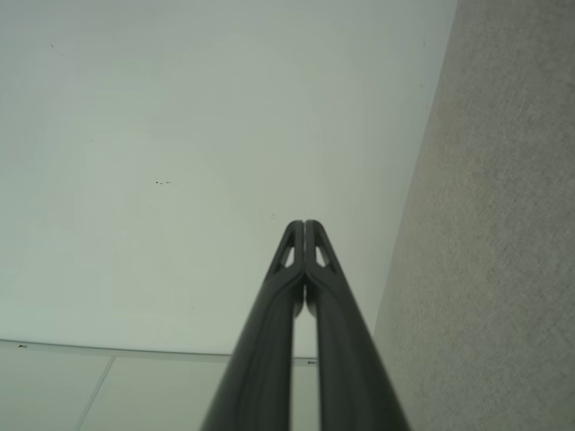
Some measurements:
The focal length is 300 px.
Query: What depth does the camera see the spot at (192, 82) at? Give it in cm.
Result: approx. 54.5 cm
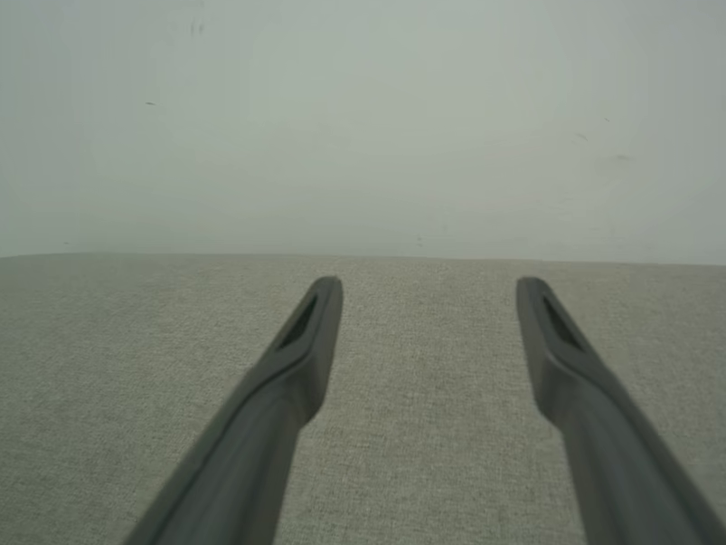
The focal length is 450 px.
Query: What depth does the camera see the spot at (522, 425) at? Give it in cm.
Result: approx. 26.5 cm
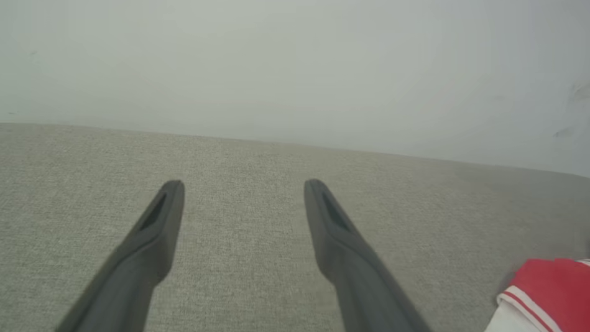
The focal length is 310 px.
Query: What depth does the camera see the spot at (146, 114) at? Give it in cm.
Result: approx. 52.2 cm
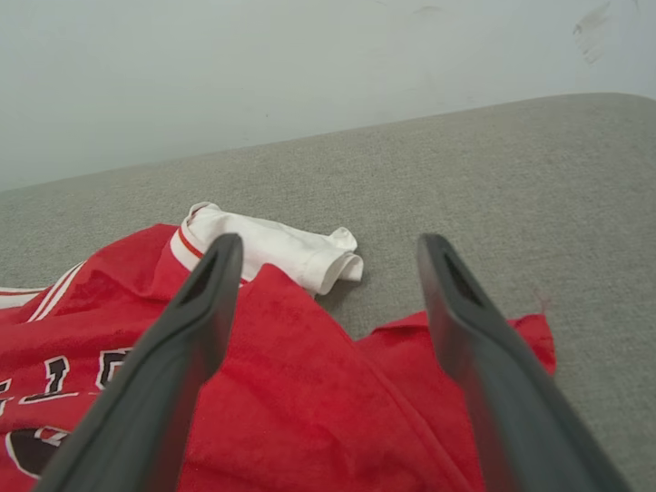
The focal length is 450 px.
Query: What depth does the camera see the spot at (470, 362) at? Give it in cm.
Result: approx. 8.0 cm
